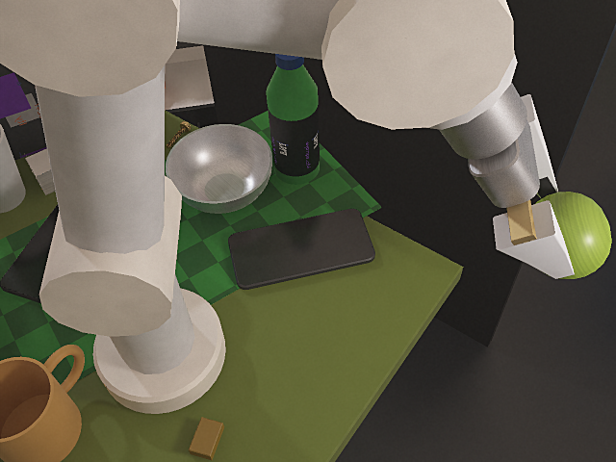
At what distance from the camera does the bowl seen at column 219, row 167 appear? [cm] 84.0 cm
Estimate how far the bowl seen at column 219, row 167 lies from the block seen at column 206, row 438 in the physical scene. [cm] 34.6 cm
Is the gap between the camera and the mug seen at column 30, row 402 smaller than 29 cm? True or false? False
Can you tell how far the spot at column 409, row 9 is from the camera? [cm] 31.8 cm
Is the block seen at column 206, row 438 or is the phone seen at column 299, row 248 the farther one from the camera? The phone
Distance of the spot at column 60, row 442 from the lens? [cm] 61.2 cm
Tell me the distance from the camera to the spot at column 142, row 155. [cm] 41.8 cm
